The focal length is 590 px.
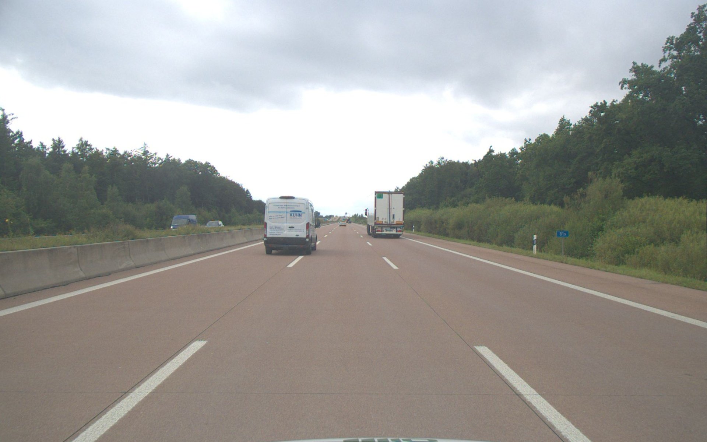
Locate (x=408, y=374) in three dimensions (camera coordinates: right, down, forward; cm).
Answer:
(49, 150, 595)

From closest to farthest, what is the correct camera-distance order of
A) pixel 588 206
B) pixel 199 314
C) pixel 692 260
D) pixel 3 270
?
1. pixel 199 314
2. pixel 3 270
3. pixel 692 260
4. pixel 588 206

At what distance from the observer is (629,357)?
267 inches

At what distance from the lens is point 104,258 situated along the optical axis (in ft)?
53.1

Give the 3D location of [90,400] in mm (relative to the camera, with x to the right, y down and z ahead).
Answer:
(-2268, 1473, 5008)

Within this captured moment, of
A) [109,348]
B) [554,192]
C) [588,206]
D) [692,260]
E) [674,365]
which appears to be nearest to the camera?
[674,365]

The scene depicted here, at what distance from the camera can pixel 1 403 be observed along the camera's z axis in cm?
492

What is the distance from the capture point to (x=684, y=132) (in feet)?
210

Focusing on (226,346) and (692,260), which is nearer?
(226,346)

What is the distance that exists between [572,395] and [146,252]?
16.8 metres

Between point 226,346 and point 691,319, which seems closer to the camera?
point 226,346

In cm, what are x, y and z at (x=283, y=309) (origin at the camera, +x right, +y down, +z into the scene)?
(-129, 150, 1009)

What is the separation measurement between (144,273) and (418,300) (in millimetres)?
8535

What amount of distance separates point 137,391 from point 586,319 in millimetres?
6904

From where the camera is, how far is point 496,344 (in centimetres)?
743

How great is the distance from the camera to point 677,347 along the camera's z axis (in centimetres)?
743

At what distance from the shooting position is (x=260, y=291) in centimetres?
1240

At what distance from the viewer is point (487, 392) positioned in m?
5.36

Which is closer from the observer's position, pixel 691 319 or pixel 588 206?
pixel 691 319

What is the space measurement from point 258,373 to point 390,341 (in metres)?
2.09

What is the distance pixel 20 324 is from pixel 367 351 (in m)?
5.11

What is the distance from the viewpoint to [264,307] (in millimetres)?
10249

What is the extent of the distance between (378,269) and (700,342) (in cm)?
1166
